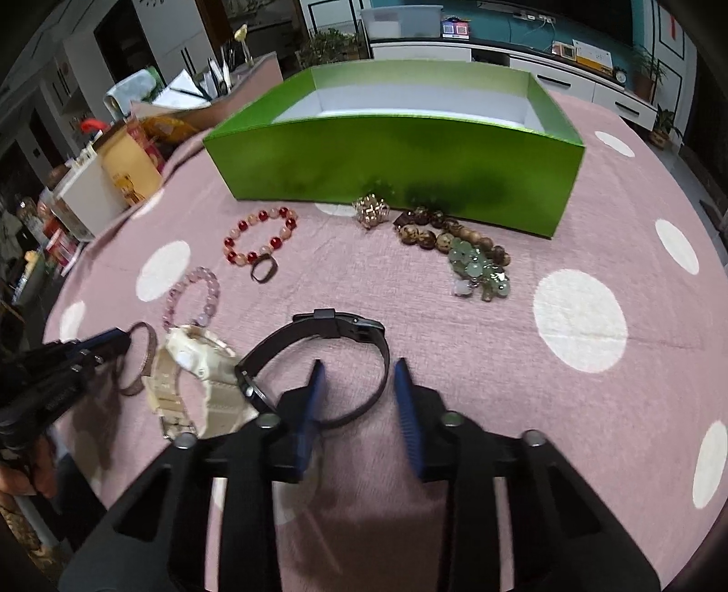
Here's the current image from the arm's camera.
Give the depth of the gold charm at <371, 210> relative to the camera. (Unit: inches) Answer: 7.1 inches
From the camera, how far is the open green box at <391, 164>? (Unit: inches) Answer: 6.3 inches
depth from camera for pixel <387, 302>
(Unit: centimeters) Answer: 15.6 centimeters
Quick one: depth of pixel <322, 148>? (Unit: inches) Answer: 6.5 inches
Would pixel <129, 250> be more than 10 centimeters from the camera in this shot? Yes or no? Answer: Yes
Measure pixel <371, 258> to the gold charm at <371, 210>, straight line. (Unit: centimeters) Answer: 3.3 centimeters
